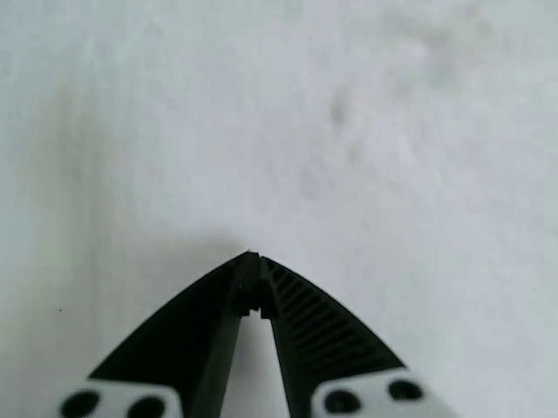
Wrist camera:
Measured from the camera, is point column 551, row 279 farther than point column 316, row 84? Return JSON.
Answer:
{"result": false}
Measured from the camera, is point column 67, row 74 farther than point column 389, row 60? Return JSON.
Answer:
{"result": true}
Measured from the camera, is point column 98, row 60 farther than point column 263, row 331? Return JSON.
Answer:
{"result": true}
Measure the straight-line distance from point column 263, row 331 to point column 389, row 60. [cm] Return JSON.
Answer:
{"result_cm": 10.9}
Distance of point column 431, row 171 from the lens in cm? Return JSON.
Answer:
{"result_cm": 13.8}
Determine the distance from point column 98, row 60 to point column 316, row 84. [cm] Return JSON.
Answer:
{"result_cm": 9.4}
